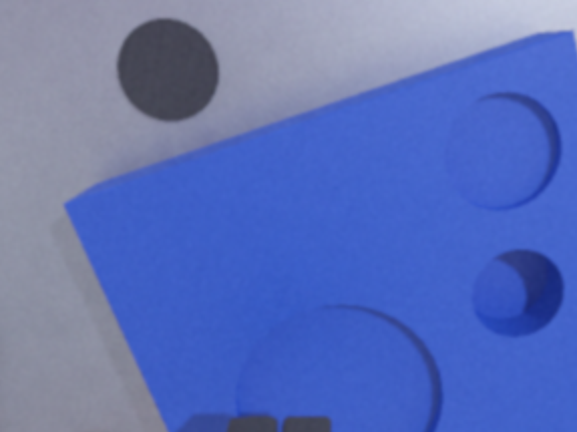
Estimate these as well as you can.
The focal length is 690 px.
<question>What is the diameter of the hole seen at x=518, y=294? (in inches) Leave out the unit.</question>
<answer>0.9</answer>
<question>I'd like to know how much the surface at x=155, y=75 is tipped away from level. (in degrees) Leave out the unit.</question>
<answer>0</answer>
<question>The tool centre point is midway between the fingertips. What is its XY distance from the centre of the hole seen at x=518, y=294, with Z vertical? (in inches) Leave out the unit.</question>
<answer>2.5</answer>
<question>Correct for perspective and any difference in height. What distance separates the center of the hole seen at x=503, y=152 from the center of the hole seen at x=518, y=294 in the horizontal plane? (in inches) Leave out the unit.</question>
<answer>1.4</answer>
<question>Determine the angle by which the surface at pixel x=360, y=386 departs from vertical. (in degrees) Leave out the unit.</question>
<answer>90</answer>
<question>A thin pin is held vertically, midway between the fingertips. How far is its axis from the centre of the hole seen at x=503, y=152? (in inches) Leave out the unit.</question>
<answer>3.2</answer>
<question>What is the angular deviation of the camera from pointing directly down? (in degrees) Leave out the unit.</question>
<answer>14</answer>
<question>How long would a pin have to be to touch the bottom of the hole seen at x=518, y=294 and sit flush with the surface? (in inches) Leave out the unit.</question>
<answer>0.5</answer>
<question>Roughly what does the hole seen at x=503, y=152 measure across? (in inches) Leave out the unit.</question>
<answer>1.1</answer>
